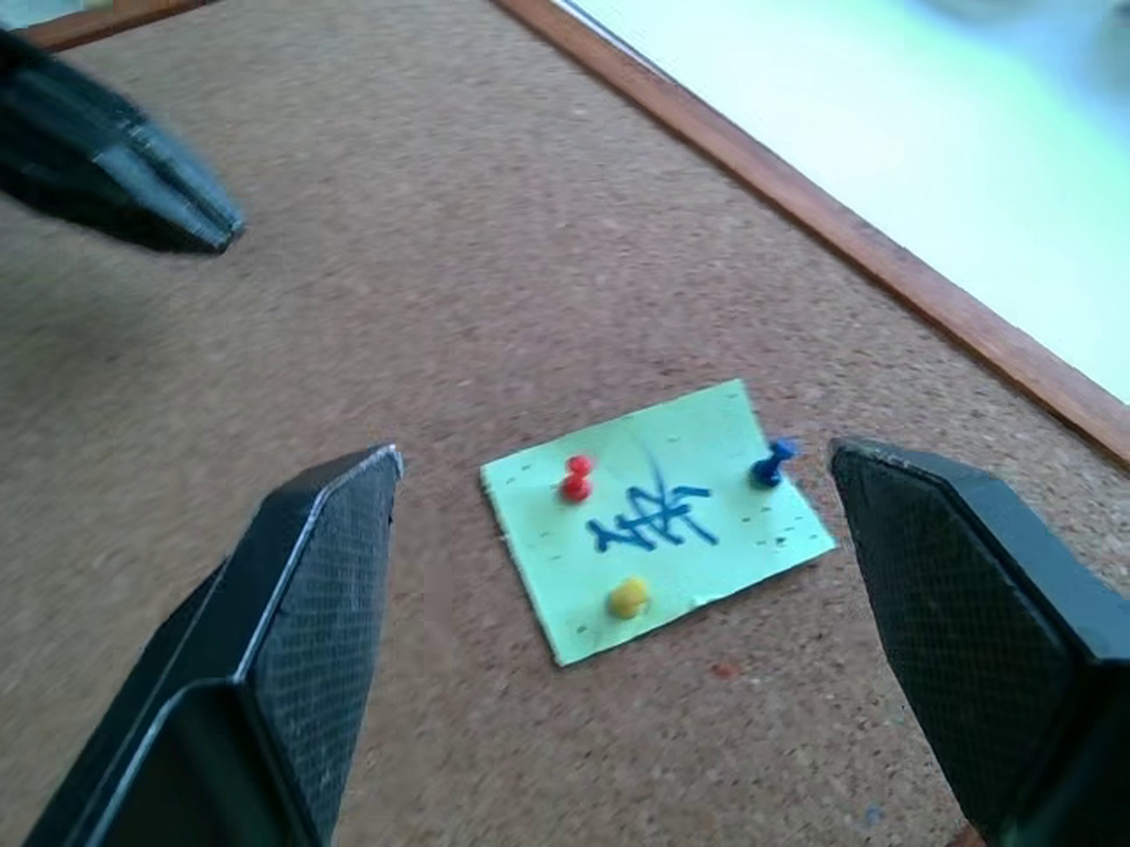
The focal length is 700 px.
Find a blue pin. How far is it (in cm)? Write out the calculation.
Position in the image: (767, 472)
Edges: (758, 486), (786, 439)
Size in pixels = √((786 − 758)² + (486 − 439)²) = 55 px
True size ≈ 1.4 cm
Distance = focal length × true size / size in pixels = 700 × 1.4 / 55 = 17.8 cm
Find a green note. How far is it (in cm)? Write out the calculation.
Position in the image: (673, 516)
Edges: (519, 568), (747, 472)
Size in pixels = √((747 − 519)² + (568 − 472)²) = 247 px
True size ≈ 6.3 cm
Distance = focal length × true size / size in pixels = 700 × 6.3 / 247 = 17.9 cm
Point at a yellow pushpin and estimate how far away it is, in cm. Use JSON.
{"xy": [629, 599], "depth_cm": 15.8}
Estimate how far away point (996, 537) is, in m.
0.07
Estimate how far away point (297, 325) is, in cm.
20.1
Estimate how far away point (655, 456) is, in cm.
18.2
